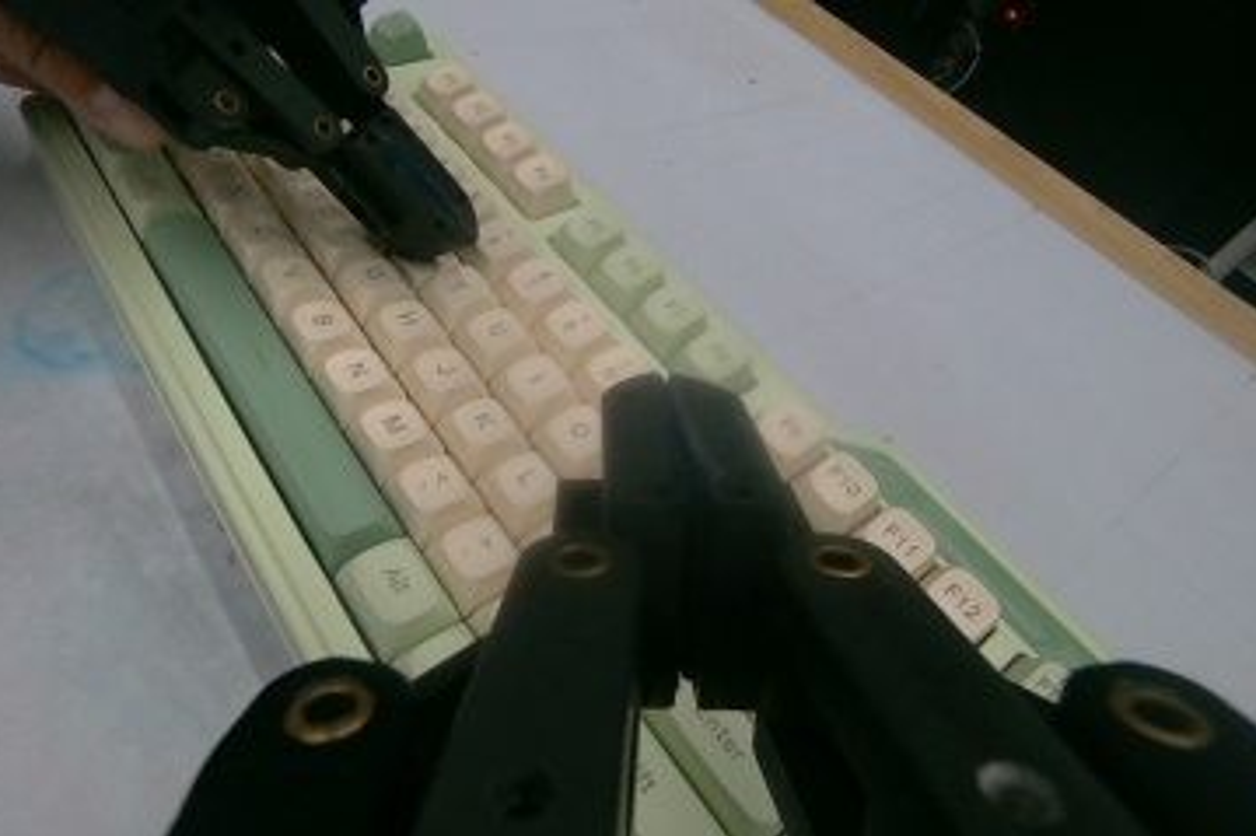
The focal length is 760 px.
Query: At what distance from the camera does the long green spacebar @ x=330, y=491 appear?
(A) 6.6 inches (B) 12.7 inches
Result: (A)
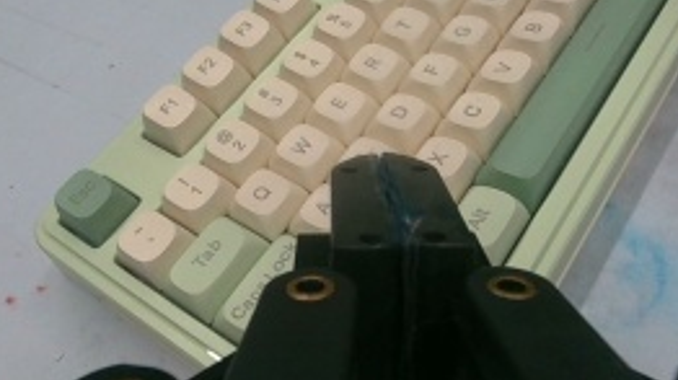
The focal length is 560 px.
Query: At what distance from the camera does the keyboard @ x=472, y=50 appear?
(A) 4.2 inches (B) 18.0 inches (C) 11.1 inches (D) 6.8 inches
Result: (D)
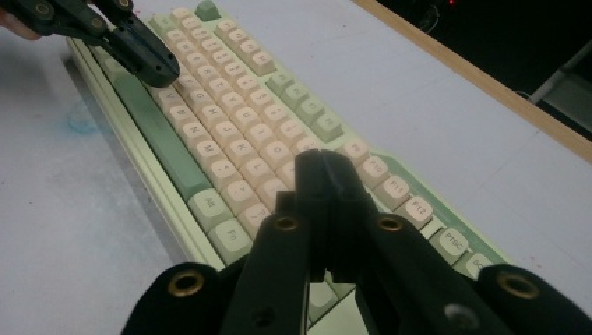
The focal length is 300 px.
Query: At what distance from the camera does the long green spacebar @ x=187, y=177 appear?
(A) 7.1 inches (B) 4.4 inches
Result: (A)
